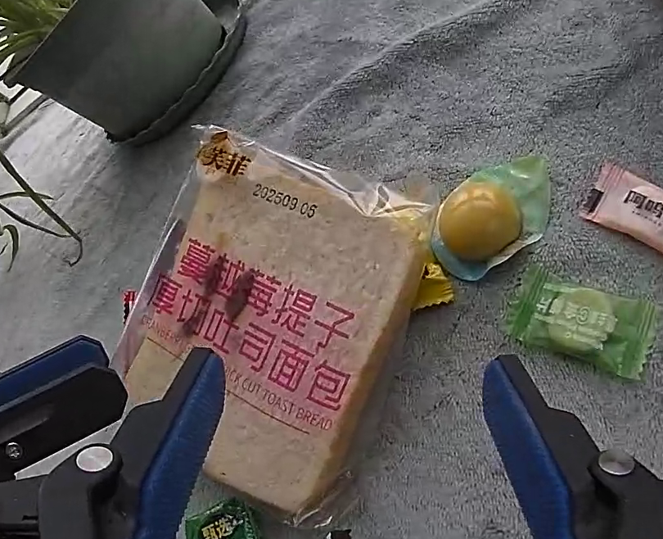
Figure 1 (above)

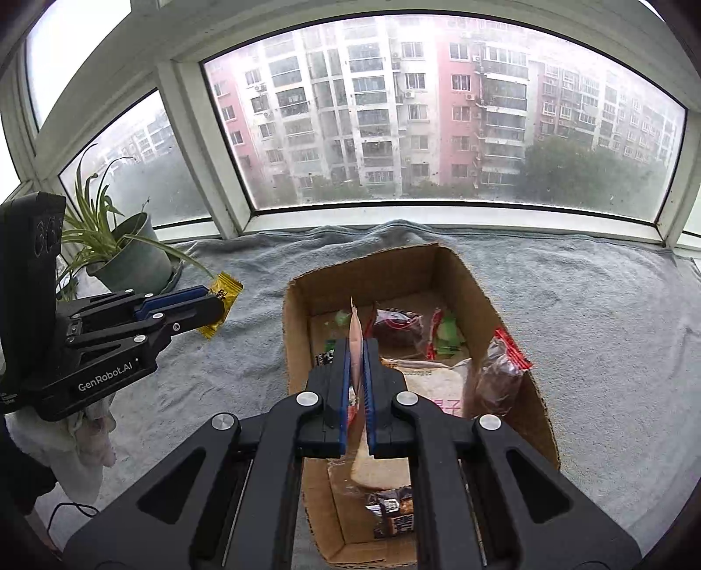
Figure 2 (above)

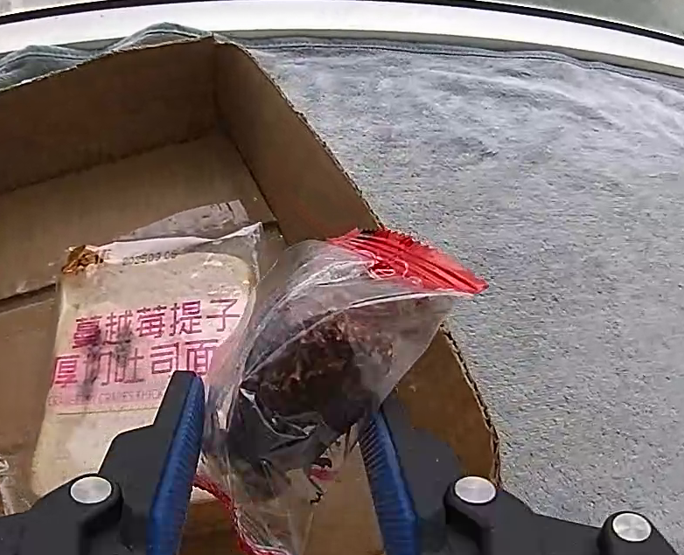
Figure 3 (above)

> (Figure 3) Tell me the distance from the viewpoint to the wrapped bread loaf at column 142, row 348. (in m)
Close to 0.169 metres.
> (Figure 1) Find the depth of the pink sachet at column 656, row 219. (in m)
Looks like 0.130 metres.
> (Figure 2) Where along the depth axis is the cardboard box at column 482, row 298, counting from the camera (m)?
Its depth is about 0.210 metres.
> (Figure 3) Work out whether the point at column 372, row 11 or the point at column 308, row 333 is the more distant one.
The point at column 372, row 11, I'd say.
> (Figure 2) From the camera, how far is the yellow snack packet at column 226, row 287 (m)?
Somewhere near 0.172 metres.
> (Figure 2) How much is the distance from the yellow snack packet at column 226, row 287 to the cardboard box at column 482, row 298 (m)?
Looks like 0.201 metres.
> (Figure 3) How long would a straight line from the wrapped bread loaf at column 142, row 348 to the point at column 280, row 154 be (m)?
Best guess: 0.112 metres.
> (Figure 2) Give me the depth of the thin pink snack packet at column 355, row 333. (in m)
It's 0.125 metres away.
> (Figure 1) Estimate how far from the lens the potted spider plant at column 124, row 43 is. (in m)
Around 0.268 metres.
